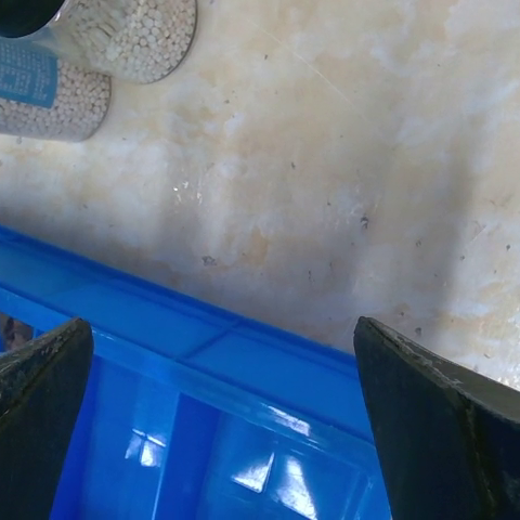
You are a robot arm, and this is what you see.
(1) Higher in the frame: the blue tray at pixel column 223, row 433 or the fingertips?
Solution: the fingertips
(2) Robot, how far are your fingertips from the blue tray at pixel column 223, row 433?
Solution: 5.4 inches
